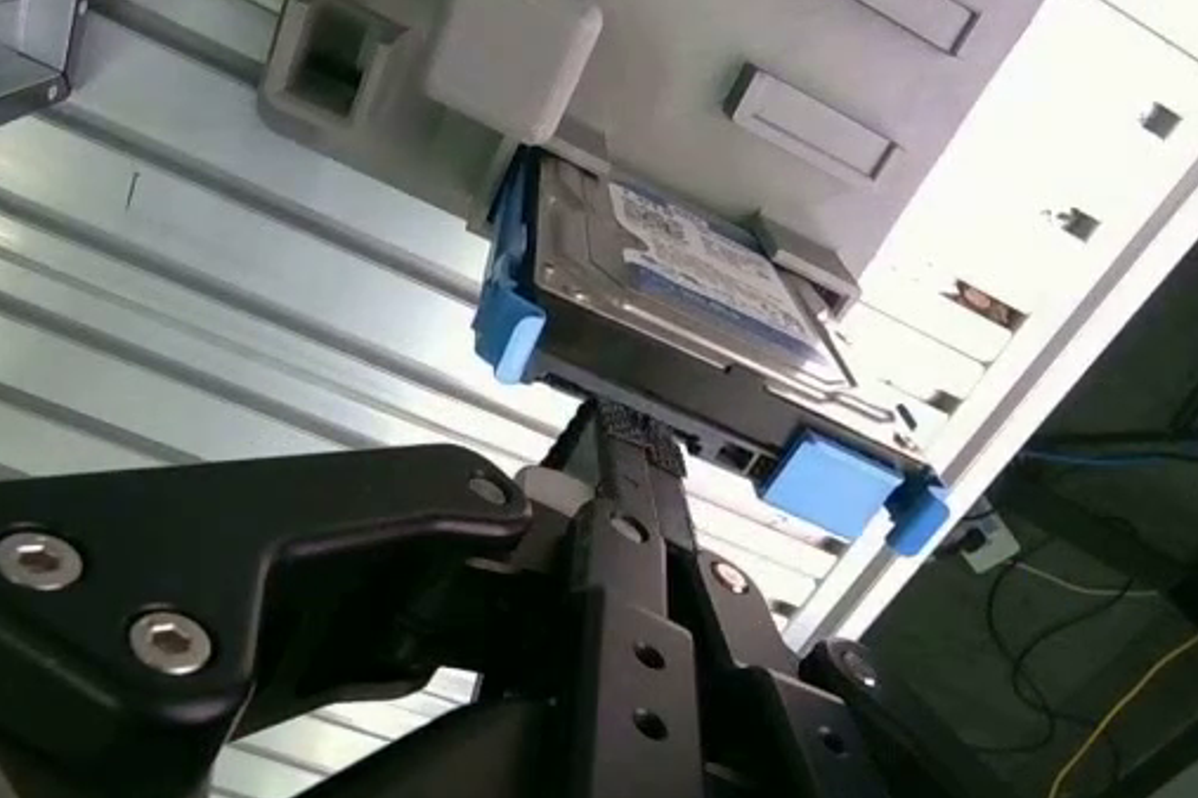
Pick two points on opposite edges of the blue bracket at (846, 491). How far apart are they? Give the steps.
Real size ≈ 4.1 cm
Edges: (776, 468), (942, 524)
Size in the image = √((942 - 776)² + (524 - 468)²) = 175 px
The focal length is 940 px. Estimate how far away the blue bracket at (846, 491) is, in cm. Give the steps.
Distance from the camera = focal length · real size / size in the image = 940 · 4.1 / 175 = 22.0 cm
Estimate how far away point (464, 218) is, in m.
0.33
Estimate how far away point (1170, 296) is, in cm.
117.1
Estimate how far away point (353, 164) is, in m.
0.32
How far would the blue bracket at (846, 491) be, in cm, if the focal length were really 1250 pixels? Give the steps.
Distance from the camera = focal length · real size / size in the image = 1250 · 4.1 / 175 = 29.3 cm
